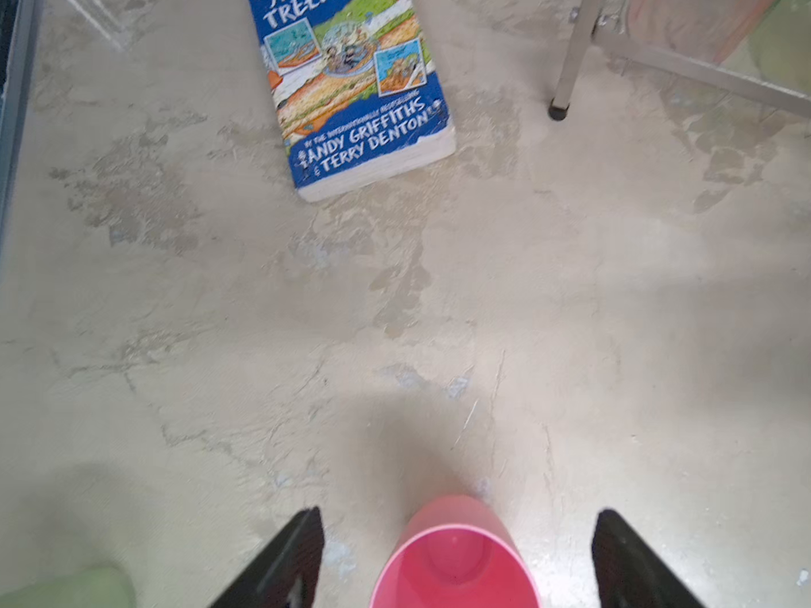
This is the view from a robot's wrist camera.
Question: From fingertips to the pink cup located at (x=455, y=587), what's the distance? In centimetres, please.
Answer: 20.9 centimetres.

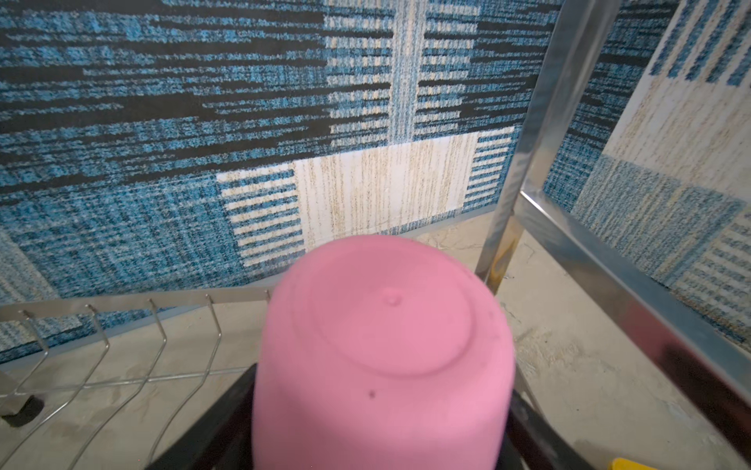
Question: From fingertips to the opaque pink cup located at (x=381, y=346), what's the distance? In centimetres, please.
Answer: 4.6 centimetres.

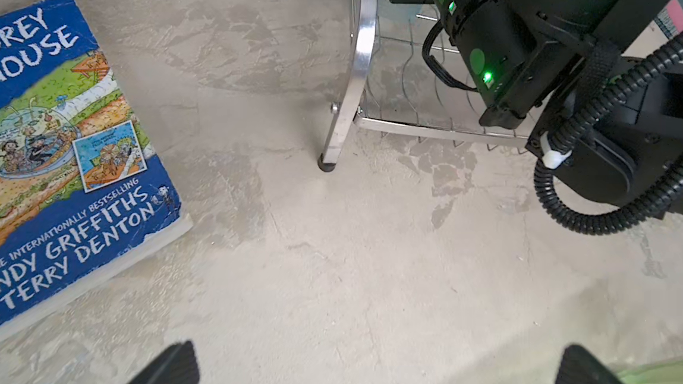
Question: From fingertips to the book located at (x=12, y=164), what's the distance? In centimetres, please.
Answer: 28.6 centimetres.

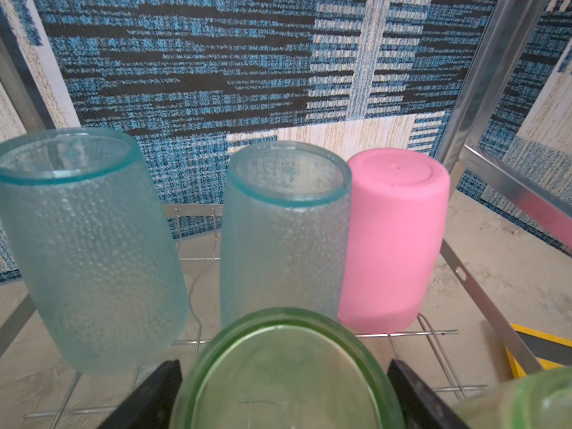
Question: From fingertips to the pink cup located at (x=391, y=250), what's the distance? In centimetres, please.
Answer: 9.1 centimetres.

